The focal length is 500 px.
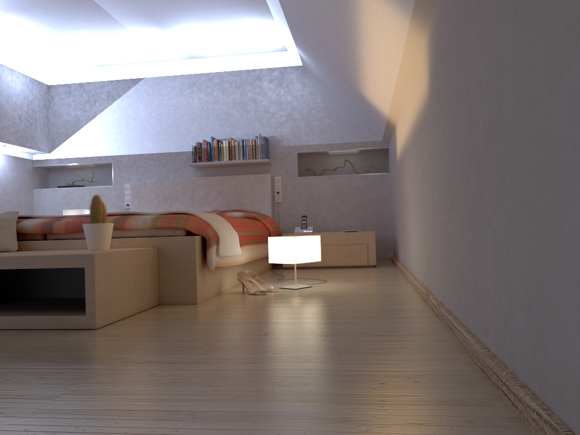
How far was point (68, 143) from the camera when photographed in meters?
6.03

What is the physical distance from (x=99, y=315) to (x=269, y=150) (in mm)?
3844

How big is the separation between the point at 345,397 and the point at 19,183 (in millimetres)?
5780

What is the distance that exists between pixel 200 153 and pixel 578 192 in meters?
5.09

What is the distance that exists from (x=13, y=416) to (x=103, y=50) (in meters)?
5.12

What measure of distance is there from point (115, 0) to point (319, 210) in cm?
285

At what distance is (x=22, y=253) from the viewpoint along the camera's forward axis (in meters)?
2.38

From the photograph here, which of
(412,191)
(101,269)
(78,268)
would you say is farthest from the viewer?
(412,191)

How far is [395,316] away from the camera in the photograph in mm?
2106

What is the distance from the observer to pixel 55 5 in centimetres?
436

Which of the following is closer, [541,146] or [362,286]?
[541,146]

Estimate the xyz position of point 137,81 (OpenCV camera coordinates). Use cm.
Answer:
(-180, -161, 592)

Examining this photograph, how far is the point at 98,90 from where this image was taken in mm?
5984

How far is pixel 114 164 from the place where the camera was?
234 inches

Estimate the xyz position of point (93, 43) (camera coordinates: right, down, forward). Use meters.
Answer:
(-2.06, -1.82, 5.25)

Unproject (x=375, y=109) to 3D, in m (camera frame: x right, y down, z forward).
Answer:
(0.76, -0.96, 4.45)

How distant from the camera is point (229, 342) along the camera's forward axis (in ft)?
5.65

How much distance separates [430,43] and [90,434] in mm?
1948

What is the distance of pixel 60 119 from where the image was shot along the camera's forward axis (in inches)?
238

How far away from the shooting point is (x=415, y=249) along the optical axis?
308cm

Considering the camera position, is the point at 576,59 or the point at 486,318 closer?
the point at 576,59

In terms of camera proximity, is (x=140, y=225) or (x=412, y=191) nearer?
(x=140, y=225)

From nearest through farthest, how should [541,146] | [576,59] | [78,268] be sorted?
1. [576,59]
2. [541,146]
3. [78,268]
